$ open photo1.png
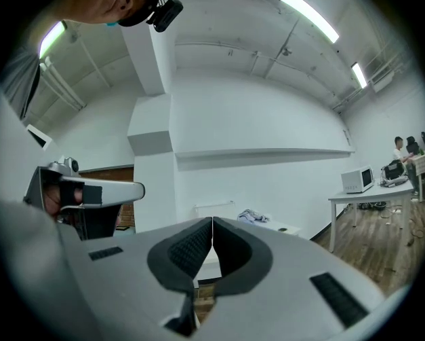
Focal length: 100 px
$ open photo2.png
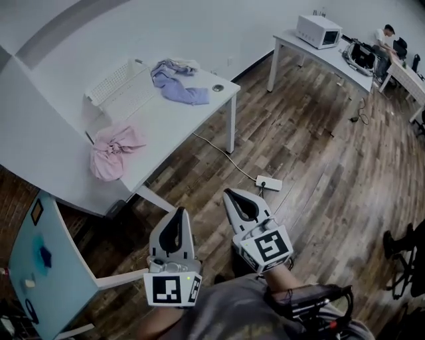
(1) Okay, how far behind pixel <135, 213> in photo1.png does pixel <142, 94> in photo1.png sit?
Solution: 0.338 meters
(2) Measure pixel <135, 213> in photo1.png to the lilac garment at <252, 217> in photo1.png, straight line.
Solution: 1.064 meters
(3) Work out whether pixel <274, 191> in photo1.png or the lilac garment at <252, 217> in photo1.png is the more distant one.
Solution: Pixel <274, 191> in photo1.png
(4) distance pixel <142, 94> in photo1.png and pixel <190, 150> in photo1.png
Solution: 1.211 meters
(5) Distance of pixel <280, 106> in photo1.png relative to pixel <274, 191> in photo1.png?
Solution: 1.352 meters
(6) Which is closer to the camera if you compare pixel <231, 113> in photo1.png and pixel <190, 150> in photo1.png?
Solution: Pixel <190, 150> in photo1.png
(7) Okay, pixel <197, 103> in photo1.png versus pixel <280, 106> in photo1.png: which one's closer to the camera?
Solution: Pixel <197, 103> in photo1.png
